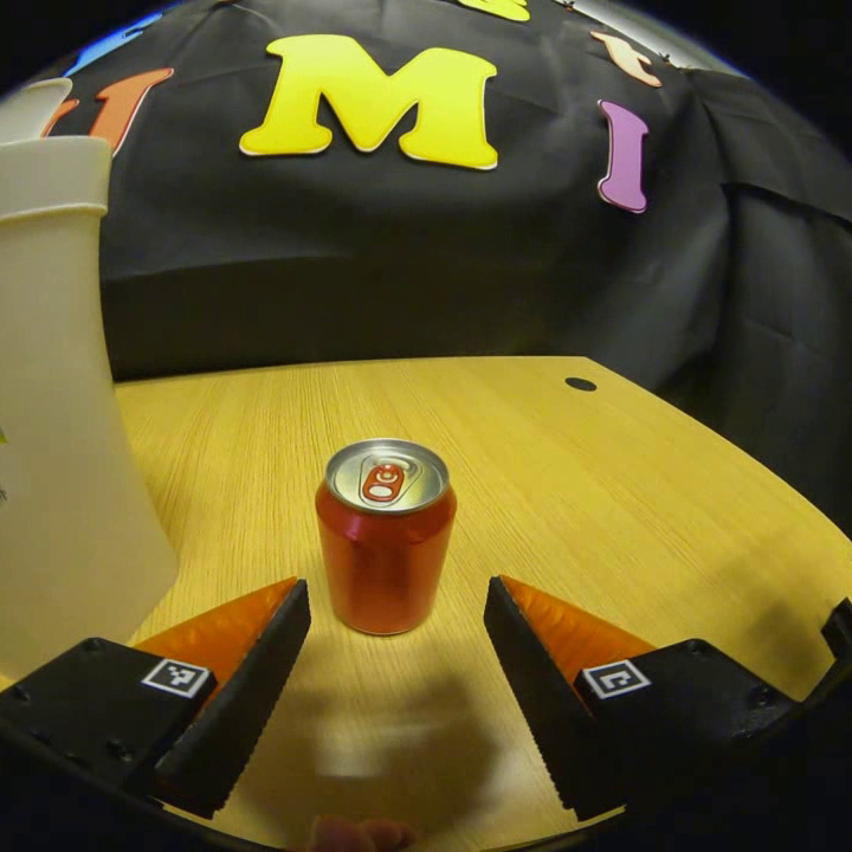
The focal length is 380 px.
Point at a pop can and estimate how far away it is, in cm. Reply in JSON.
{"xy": [386, 539], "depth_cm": 13.8}
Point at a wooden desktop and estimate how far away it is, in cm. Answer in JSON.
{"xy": [599, 473], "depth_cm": 33.1}
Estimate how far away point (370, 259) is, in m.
0.455
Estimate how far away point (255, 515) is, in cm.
26.5
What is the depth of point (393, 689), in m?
0.152
